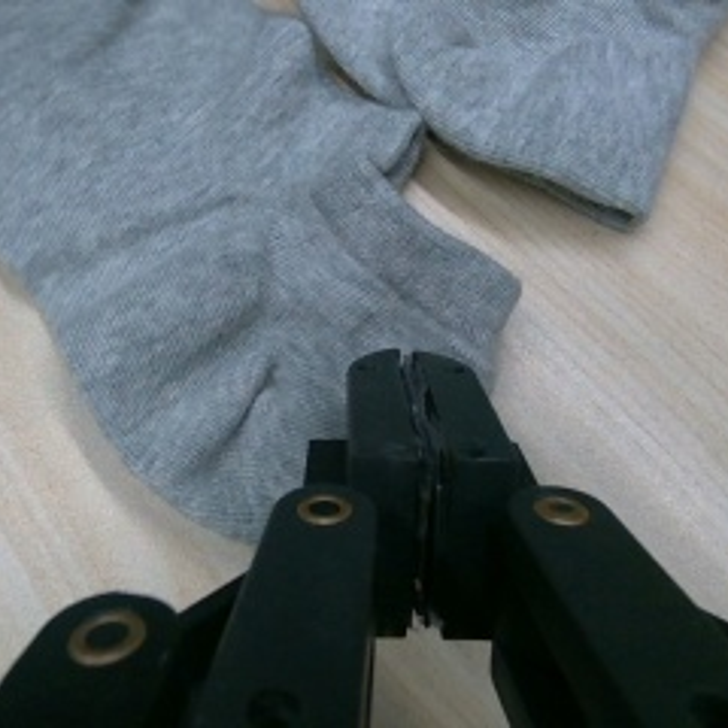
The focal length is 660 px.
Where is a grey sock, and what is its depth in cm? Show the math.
Location: (171, 171)
Edges: (43, 309), (369, 104)
Apparent size = √((369 − 43)² + (309 − 104)²) = 385 px
Actual size ≈ 7.8 cm
Distance = focal length × actual size ÷ apparent size = 660 × 7.8 ÷ 385 = 13.4 cm
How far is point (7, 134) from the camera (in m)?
0.138
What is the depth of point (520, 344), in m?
0.122
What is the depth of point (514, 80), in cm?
14.2
